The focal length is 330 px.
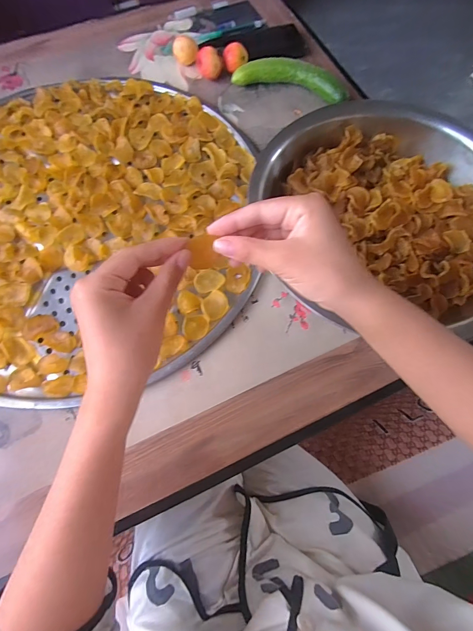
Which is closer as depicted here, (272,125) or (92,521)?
(92,521)

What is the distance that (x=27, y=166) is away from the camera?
47.0 centimetres

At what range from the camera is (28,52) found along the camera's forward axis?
22.14 inches

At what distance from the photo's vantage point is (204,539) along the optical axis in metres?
0.39

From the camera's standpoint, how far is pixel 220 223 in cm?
25.0

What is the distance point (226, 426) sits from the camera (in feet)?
1.19

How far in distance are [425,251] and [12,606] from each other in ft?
1.55

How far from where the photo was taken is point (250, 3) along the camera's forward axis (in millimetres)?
614

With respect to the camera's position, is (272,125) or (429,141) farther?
(272,125)

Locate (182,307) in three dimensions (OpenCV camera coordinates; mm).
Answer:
(-67, -10, 399)

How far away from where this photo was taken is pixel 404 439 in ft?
1.86

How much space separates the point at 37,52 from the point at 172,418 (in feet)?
2.16

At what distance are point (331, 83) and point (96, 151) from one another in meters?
0.37

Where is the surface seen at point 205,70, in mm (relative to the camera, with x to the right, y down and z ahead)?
(-50, -395, 528)

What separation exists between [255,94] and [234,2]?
0.24 meters

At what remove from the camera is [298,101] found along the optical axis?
0.53 metres

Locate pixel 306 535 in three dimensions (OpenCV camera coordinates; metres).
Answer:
(0.086, 0.271, 0.403)

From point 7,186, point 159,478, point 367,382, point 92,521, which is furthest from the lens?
point 7,186

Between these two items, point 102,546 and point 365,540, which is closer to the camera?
point 102,546

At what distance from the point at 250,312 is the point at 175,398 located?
13.6 cm

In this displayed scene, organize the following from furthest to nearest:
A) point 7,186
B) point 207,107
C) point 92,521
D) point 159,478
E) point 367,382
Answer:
point 207,107 > point 7,186 > point 367,382 > point 159,478 > point 92,521

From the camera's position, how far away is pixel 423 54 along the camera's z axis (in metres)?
1.63

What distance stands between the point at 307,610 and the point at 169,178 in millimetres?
513
